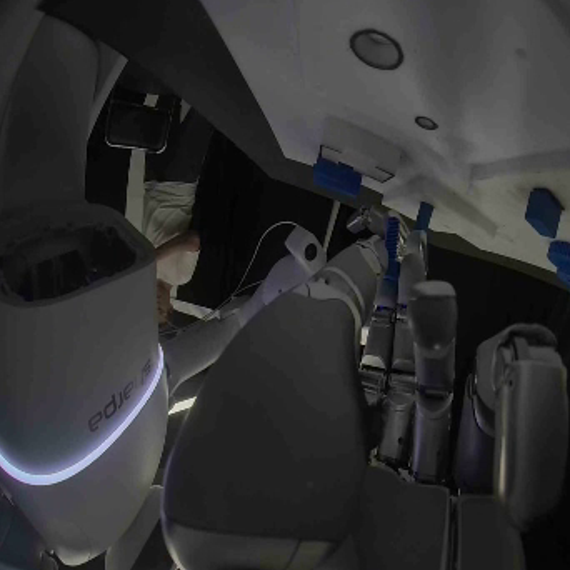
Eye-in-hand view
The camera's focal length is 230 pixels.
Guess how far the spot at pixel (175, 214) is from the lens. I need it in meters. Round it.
1.26
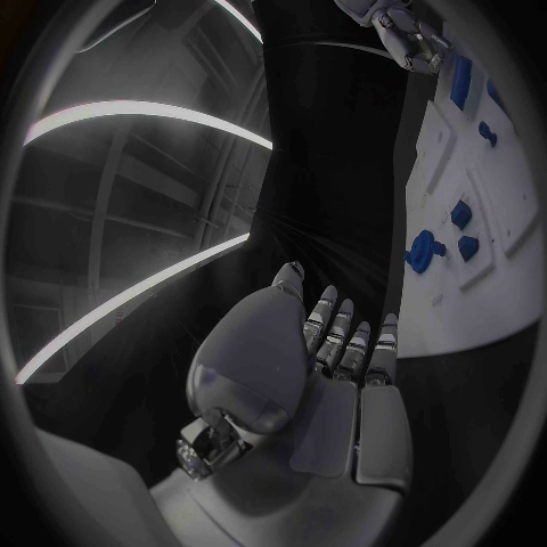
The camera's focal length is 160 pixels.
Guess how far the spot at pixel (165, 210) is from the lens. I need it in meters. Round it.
1.87
